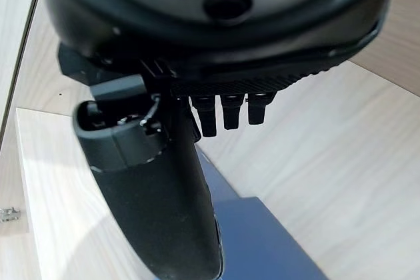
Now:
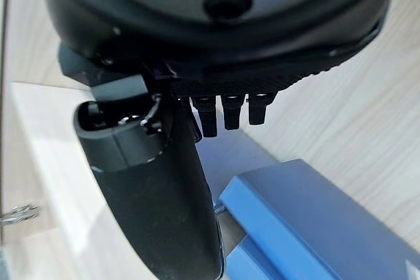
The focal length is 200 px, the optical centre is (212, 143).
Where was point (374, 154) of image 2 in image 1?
[313, 201]
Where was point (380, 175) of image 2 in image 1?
[317, 220]
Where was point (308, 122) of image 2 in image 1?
[265, 165]
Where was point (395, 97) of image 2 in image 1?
[330, 157]
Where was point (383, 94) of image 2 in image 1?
[321, 152]
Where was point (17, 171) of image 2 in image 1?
[7, 177]
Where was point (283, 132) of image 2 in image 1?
[245, 170]
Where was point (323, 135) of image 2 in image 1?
[276, 179]
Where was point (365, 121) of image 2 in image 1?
[307, 172]
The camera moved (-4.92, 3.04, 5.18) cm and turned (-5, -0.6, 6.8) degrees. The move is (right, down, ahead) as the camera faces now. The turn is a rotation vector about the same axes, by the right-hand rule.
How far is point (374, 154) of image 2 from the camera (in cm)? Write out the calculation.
Match in image 1: (313, 201)
Lens distortion: small
With the camera's turn undone = (313, 201) rotated by (5, 0.6, -6.8) degrees = (319, 171)
Parallax in x = 319 − 374 = -55 px
Pixels from centre = 319 − 212 = 107 px
Depth = (focal length × move right − pixels from centre × move ahead) ÷ parallax = (200 × (-4.92) − 107 × 5.18) ÷ (-55) = (-984 − 554.26) ÷ (-55) = -1538.26 ÷ (-55) = 28.0 cm
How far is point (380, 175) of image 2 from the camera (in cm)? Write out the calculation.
Match in image 1: (317, 220)
Lens distortion: small
With the camera's turn undone = (317, 220) rotated by (5, 0.6, -6.8) degrees = (324, 188)
Parallax in x = 324 − 380 = -56 px
Pixels from centre = 324 − 212 = 112 px
Depth = (focal length × move right − pixels from centre × move ahead) ÷ parallax = (200 × (-4.92) − 112 × 5.18) ÷ (-56) = (-984 − 580.16) ÷ (-56) = -1564.16 ÷ (-56) = 27.9 cm
